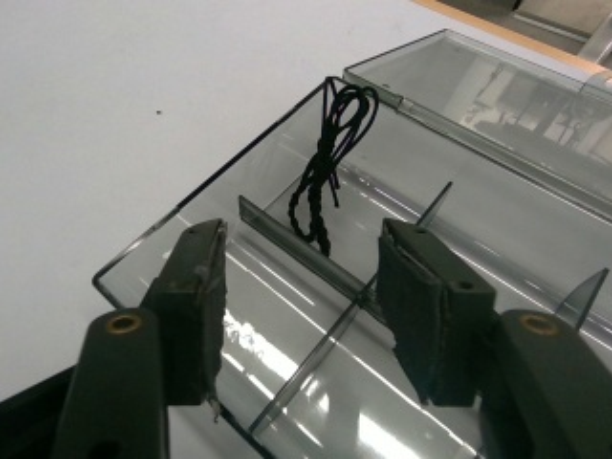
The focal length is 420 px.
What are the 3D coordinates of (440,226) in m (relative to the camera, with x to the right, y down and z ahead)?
(0.059, -0.001, 0.189)

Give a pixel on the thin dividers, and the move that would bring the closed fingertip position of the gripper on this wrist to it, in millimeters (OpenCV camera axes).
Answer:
(312, 262), offset (4, 7, 50)

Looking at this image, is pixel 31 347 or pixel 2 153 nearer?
pixel 31 347

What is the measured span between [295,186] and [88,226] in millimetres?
97

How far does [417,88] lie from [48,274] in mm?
211

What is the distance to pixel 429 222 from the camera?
182 mm

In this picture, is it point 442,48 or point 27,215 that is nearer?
point 27,215

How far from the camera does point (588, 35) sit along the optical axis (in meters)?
1.491

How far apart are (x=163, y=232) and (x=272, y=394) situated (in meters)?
0.070

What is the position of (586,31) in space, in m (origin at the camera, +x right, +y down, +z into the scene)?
(0.942, -0.670, 1.492)

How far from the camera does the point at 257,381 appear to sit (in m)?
0.151

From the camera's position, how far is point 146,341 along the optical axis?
0.062 meters

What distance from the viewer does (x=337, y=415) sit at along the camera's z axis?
146mm

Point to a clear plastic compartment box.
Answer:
(370,201)

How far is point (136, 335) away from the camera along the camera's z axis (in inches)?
2.48

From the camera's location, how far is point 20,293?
164mm

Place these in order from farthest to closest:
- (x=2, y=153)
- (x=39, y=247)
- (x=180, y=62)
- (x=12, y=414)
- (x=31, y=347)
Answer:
(x=180, y=62) → (x=2, y=153) → (x=39, y=247) → (x=31, y=347) → (x=12, y=414)

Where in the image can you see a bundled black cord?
(327, 167)

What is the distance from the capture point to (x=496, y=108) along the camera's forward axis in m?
0.238

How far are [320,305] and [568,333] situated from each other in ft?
0.340
